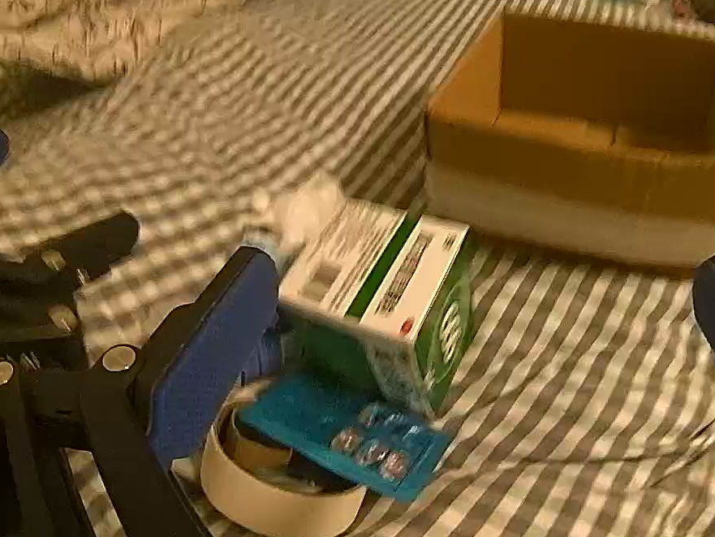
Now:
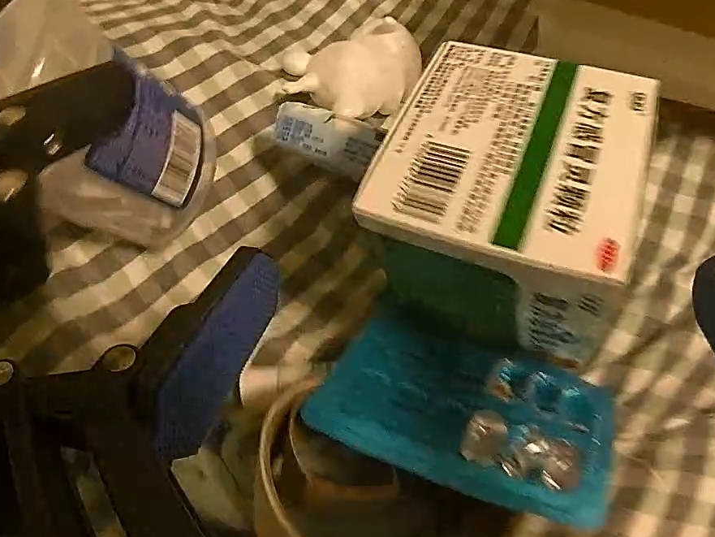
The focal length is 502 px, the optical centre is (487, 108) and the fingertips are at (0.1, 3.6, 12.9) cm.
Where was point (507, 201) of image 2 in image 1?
[358, 295]
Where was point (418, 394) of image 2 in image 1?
[313, 413]
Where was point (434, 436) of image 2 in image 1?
[318, 436]
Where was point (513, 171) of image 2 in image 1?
[364, 278]
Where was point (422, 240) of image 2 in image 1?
[309, 314]
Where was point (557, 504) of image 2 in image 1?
[386, 485]
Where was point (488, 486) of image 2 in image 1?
[344, 467]
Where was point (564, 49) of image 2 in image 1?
[443, 202]
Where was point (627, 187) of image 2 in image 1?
[430, 290]
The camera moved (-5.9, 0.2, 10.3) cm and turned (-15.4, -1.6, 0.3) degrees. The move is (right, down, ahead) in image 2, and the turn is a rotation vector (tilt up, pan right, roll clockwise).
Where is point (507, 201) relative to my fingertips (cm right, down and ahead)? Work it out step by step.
Match in image 1: (358, 295)
Lens distortion: too large to triangulate
Estimated depth: about 13.3 cm
Right of the camera = (x - centre x) * depth / focal length = (507 - 487) * 13.3 / 502 = 0.5 cm
Down from the camera = (y - centre y) * depth / focal length = (201 - 108) * 13.3 / 502 = 2.5 cm
From the fingertips = (right, down, depth) - fingertips = (0.5, 2.5, 13.3) - (0.1, 3.6, 12.9) = (0.4, -1.1, 0.4) cm
Is that point where the fingertips would close? maybe
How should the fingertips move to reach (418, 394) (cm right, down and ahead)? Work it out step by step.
Match in image 1: (313, 413)
Lens distortion: too large to triangulate
Estimated depth: about 14.1 cm
Right of the camera: about -2.2 cm
Down from the camera: about 9.2 cm
From the fingertips = (right, down, depth) - fingertips = (-2.2, 9.2, 14.1) - (0.1, 3.6, 12.9) = (-2.3, 5.6, 1.2) cm
Is that point where the fingertips would close? no
